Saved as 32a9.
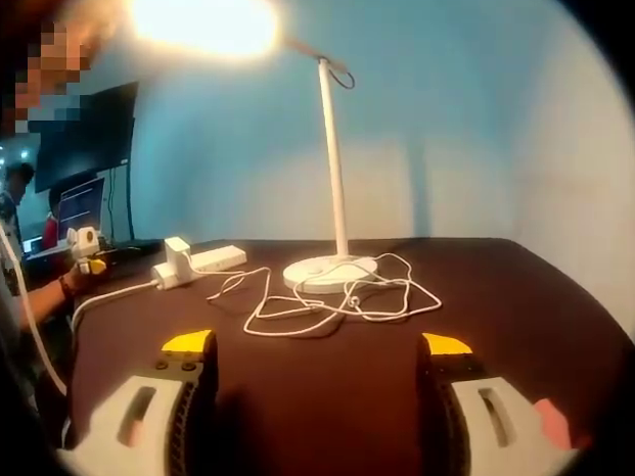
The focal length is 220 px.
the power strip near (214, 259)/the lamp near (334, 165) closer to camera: the lamp
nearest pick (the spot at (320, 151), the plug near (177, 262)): the plug near (177, 262)
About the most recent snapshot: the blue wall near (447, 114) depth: 0.464 m
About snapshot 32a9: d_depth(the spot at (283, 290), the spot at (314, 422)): 0.204 m
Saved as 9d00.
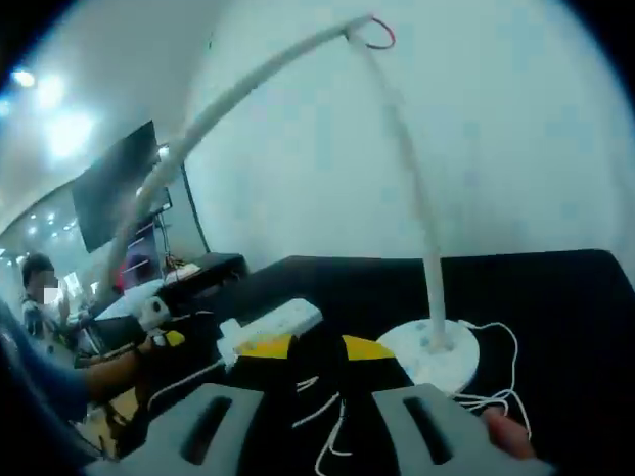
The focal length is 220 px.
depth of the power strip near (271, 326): 0.359 m
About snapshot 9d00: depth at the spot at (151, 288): 0.617 m
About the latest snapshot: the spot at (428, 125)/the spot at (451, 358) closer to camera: the spot at (451, 358)
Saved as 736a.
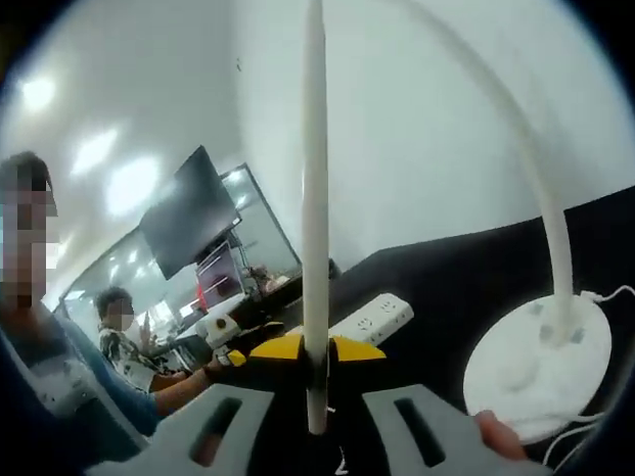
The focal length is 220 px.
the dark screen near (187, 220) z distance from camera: 0.789 m
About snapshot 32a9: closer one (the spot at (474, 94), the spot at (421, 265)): the spot at (421, 265)
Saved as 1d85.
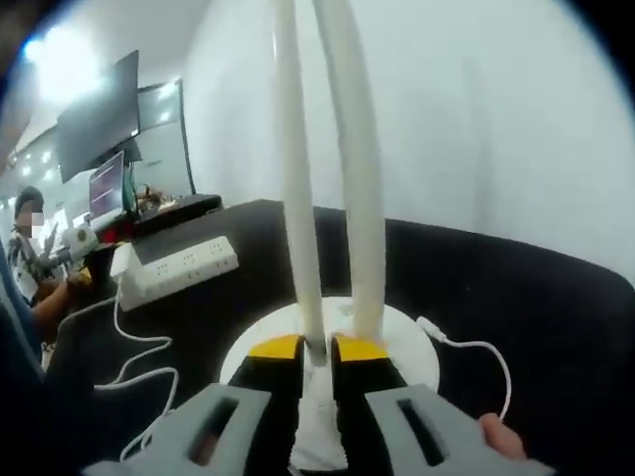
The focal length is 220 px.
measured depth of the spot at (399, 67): 0.300 m
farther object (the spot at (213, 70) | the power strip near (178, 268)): the spot at (213, 70)
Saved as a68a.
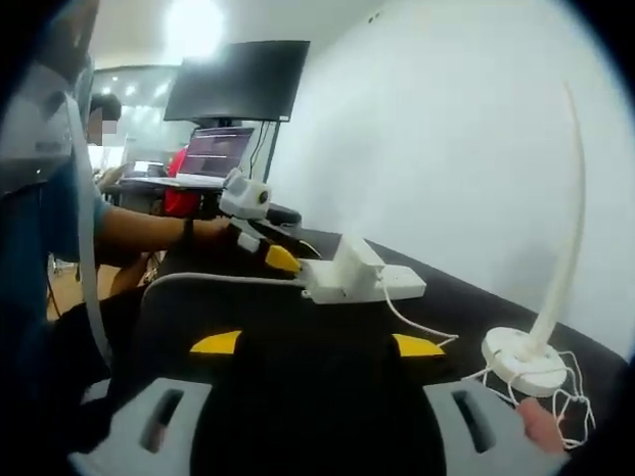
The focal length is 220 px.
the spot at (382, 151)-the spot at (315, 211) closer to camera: the spot at (382, 151)
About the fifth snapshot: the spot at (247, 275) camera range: 0.283 m
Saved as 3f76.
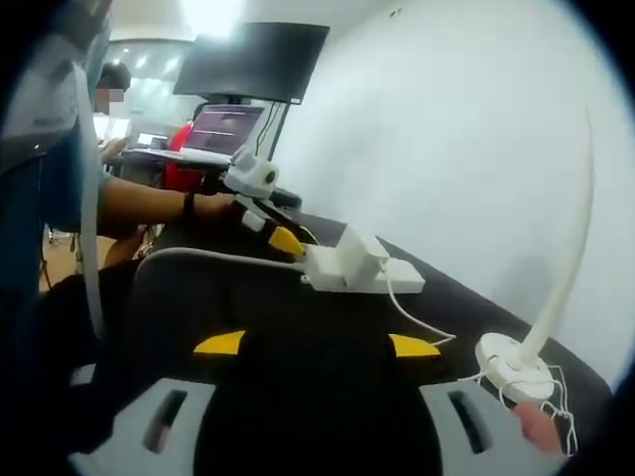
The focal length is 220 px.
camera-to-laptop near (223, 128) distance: 0.682 m
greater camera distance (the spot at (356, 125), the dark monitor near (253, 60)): the spot at (356, 125)
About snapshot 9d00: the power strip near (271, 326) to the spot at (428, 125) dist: 0.539 m
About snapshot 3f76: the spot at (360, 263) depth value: 0.221 m
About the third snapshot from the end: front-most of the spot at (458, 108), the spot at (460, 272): the spot at (460, 272)
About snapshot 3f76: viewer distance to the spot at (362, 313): 0.225 m
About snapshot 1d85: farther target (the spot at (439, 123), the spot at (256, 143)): the spot at (256, 143)
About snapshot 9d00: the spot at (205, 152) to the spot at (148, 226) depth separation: 0.819 m
